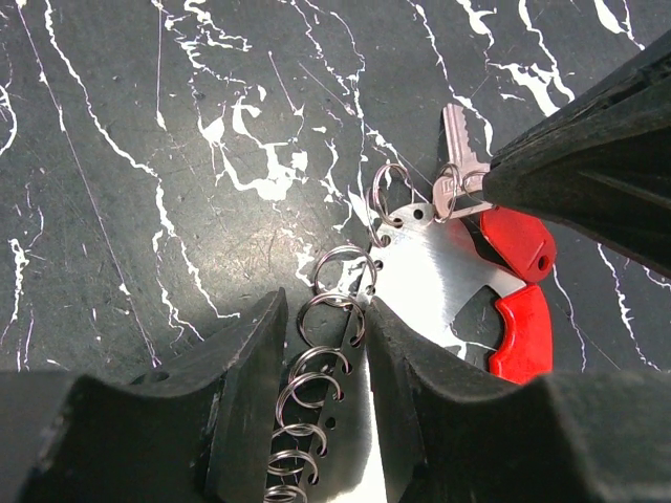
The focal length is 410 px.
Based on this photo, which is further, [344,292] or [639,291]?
[639,291]

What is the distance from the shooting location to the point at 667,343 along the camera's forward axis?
0.181 meters

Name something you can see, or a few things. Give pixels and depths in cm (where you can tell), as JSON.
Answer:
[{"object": "key", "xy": [459, 157], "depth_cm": 16.9}, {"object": "end ring", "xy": [390, 193]}, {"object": "keyring", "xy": [441, 278]}]

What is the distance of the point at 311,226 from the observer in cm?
15.7

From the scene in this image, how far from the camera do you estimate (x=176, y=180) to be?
0.150 m

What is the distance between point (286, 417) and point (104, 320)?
0.072m

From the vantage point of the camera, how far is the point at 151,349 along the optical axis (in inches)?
5.58

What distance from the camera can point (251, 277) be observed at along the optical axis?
0.495 ft

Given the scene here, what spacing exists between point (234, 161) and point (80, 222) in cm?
5.8

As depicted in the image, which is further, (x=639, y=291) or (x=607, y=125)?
(x=639, y=291)

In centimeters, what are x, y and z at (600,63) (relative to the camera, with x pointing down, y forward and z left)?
(-9.0, 19.2, -12.9)

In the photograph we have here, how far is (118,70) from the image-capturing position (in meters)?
0.150

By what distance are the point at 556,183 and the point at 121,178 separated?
0.143 metres

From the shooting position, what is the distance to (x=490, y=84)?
17.9cm

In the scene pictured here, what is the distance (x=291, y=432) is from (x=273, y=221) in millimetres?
76

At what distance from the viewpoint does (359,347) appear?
152 mm

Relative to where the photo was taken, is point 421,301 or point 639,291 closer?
point 421,301

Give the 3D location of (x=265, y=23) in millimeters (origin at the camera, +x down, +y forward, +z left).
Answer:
(-92, 163, 25)
